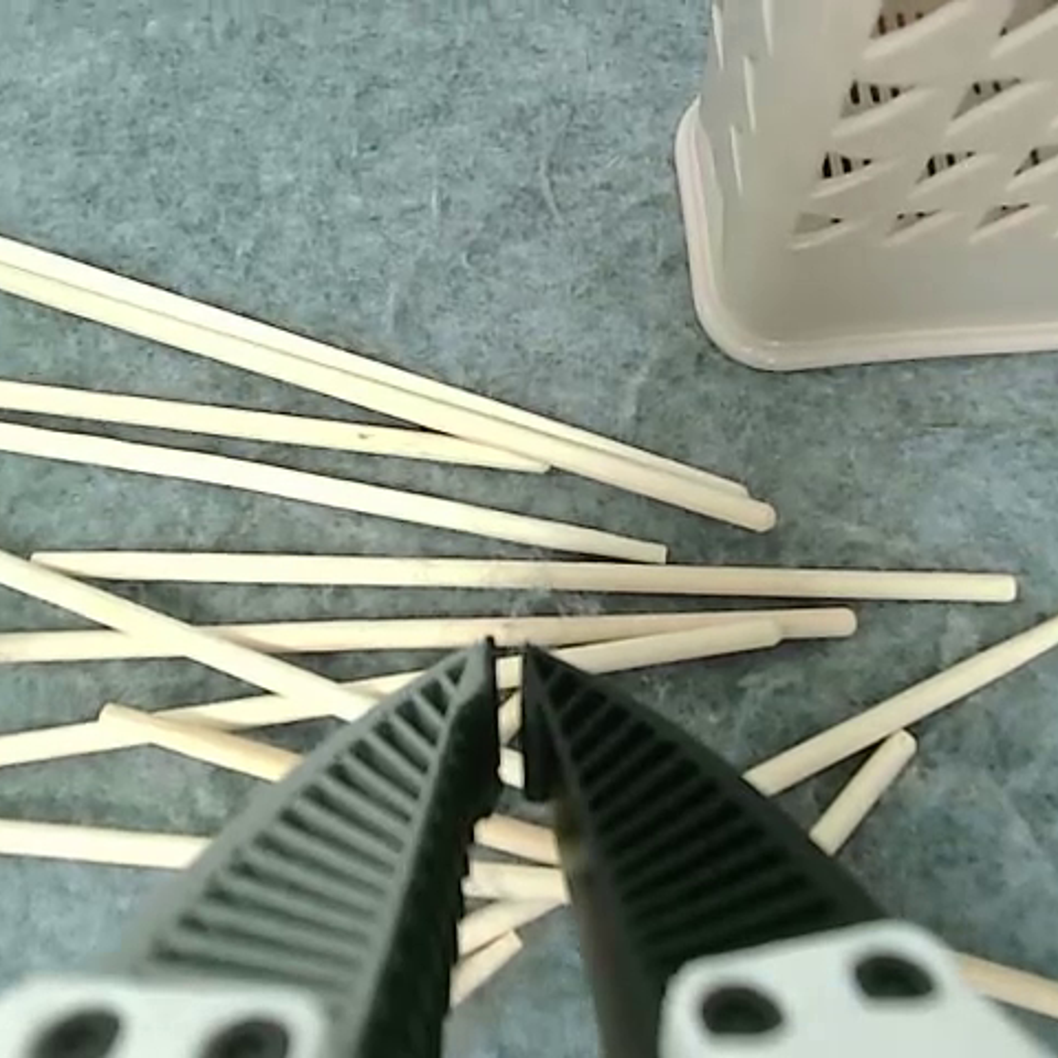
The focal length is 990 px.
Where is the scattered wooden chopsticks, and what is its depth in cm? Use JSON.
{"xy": [527, 578], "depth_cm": 20.0}
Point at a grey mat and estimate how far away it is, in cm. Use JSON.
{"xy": [241, 131], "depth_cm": 23.2}
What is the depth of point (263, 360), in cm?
21.2
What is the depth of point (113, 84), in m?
0.237
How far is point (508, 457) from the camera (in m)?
0.207
